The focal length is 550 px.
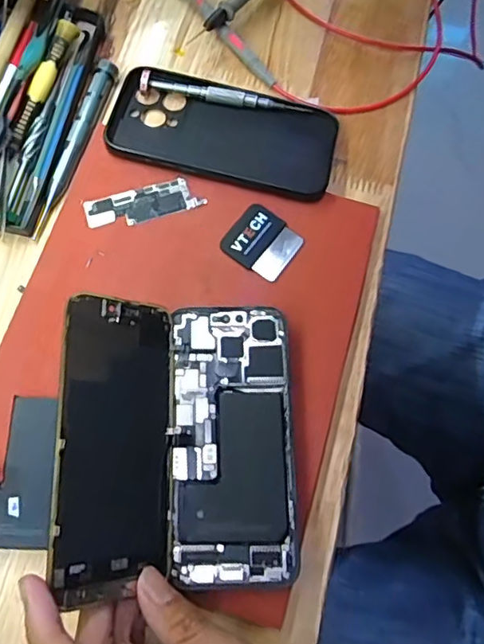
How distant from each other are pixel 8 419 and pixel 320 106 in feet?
0.938

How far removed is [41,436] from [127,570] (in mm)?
84

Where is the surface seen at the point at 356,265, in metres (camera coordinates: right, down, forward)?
(0.071, -0.036, 0.348)

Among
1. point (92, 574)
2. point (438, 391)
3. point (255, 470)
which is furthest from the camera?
point (438, 391)

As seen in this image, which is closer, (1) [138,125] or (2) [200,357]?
(2) [200,357]

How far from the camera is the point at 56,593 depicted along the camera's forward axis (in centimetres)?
24.4

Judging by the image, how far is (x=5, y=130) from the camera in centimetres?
32.3

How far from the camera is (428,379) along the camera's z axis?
18.97 inches

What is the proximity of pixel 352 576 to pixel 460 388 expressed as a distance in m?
0.176

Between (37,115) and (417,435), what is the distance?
1.390ft

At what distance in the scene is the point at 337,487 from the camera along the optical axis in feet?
1.063

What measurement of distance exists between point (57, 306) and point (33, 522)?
0.118 m

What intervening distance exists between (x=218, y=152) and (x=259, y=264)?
0.085 meters

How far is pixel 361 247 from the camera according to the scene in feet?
1.148

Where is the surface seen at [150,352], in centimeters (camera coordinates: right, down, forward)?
(-5.0, 1.6, 30.0)

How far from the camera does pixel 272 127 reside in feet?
1.205

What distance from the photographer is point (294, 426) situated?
315mm

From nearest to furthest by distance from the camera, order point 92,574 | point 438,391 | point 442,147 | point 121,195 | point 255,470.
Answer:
1. point 92,574
2. point 255,470
3. point 121,195
4. point 438,391
5. point 442,147

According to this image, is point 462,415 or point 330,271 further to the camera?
point 462,415

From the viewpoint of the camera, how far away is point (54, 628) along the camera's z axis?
0.764 feet

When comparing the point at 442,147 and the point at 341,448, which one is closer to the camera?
the point at 341,448

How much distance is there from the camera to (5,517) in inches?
11.49

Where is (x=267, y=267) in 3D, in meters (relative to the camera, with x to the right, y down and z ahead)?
(0.015, -0.034, 0.339)
